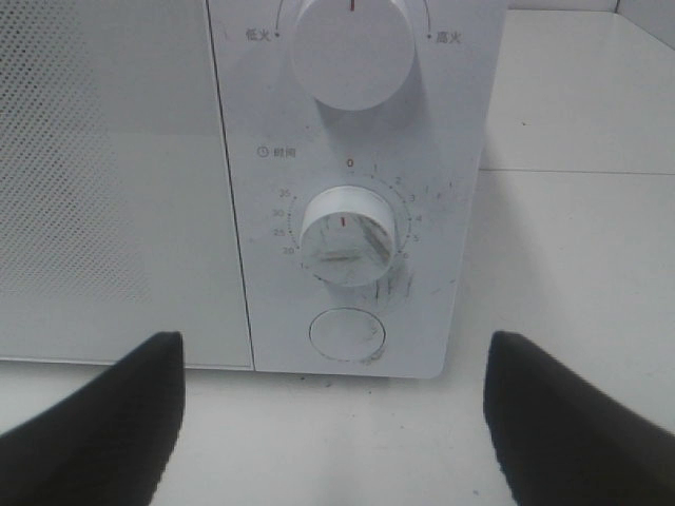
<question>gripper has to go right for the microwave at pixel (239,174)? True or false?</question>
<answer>False.</answer>
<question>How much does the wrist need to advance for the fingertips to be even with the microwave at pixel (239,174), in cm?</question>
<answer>9.7</answer>
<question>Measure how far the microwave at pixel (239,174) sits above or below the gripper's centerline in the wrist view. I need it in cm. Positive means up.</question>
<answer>2.1</answer>
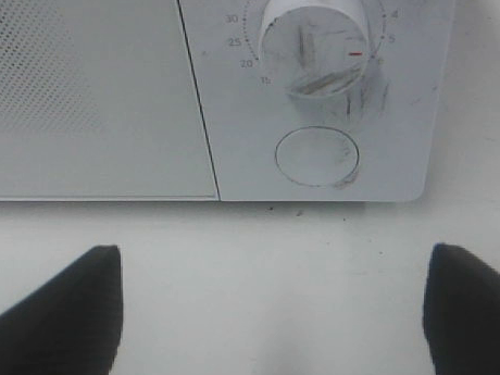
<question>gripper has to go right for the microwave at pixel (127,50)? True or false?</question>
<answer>False.</answer>
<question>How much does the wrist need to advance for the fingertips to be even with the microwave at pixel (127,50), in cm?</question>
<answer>10.3</answer>
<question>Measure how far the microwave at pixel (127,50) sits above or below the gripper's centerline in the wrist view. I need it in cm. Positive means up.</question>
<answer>3.2</answer>
